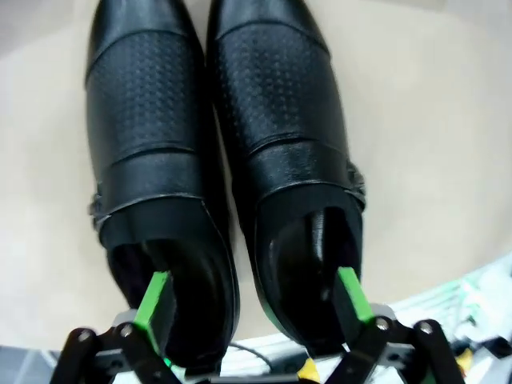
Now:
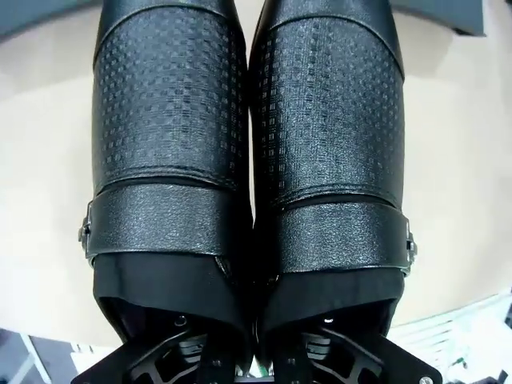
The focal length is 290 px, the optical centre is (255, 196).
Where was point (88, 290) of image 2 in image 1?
[57, 296]
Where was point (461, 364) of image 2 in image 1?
[469, 322]
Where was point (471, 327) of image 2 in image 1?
[481, 283]
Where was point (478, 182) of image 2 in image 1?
[498, 132]
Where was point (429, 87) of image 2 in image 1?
[443, 20]
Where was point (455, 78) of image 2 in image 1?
[470, 11]
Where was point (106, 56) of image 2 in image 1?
moved
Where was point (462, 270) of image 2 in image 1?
[481, 230]
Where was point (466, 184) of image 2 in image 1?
[487, 134]
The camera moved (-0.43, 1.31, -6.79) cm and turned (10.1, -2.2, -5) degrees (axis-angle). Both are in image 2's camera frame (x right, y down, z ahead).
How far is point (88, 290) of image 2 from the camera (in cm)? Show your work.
In image 1: (57, 296)
Lens distortion: too large to triangulate
Depth by eye ≈ 28.5 cm
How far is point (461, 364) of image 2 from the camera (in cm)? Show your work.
In image 1: (469, 322)
Lens distortion: too large to triangulate
Depth by eye ≈ 48.6 cm
